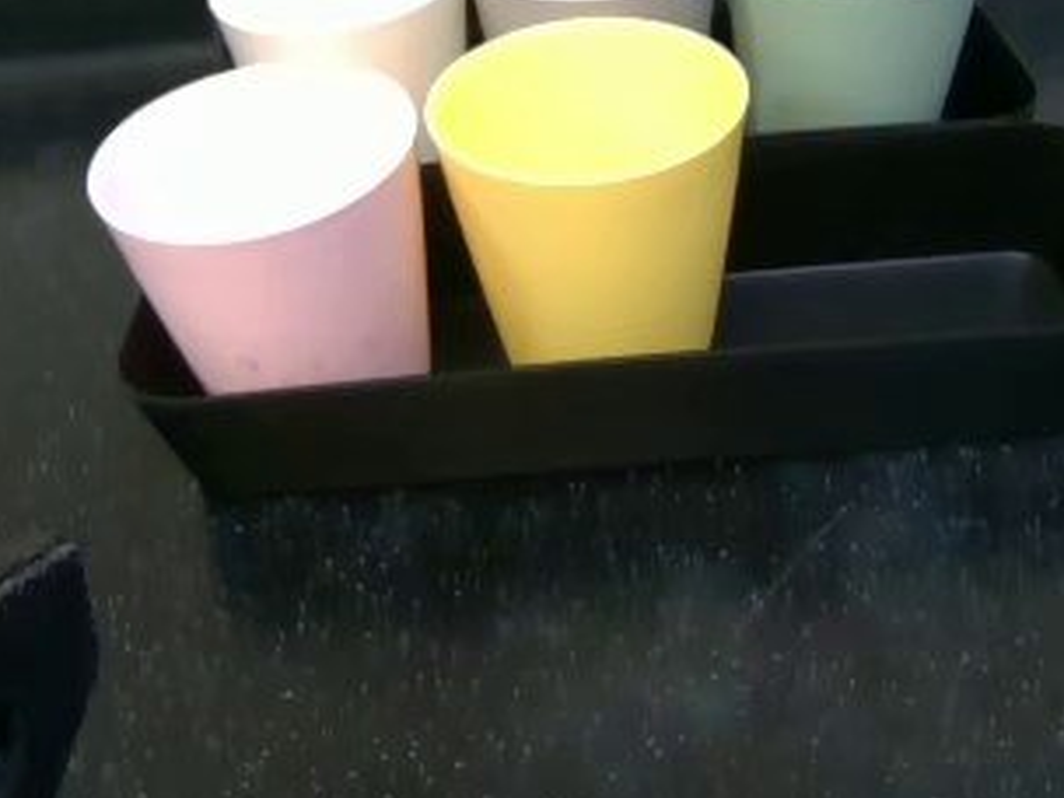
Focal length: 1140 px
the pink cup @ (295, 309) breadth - 0.06 metres
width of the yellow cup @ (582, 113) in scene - 0.06 metres
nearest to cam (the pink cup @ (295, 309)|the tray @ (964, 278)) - the pink cup
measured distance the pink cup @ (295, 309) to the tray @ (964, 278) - 0.19 metres
